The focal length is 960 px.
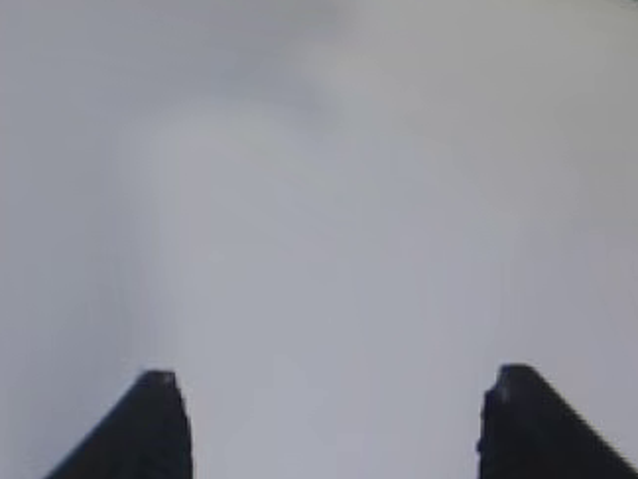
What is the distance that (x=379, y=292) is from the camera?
400mm

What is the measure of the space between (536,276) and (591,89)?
87mm

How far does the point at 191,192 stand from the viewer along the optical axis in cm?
39.0

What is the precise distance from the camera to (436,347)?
0.402 m

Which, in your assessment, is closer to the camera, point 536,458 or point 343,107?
point 536,458

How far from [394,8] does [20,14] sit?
153 millimetres

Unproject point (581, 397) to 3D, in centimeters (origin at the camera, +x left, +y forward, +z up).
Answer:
(-11.1, 41.1, -6.7)

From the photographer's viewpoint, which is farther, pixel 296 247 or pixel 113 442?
pixel 296 247

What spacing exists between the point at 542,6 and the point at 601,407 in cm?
17.4

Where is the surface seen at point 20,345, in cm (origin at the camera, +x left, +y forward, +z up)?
(11.4, 37.7, -4.1)

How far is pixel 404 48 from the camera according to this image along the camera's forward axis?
407 millimetres

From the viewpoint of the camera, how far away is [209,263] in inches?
15.33

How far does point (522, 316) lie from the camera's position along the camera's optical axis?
409 mm

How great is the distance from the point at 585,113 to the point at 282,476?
20.0 centimetres

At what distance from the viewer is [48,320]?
37.9 cm

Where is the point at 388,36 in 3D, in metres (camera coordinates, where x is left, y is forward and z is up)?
(-0.030, 0.407, 0.086)

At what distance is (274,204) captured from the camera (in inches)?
15.55

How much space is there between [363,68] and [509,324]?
0.408ft

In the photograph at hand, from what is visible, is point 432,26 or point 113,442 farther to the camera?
point 432,26

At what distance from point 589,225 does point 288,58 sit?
148 mm

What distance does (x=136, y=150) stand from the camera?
0.388m
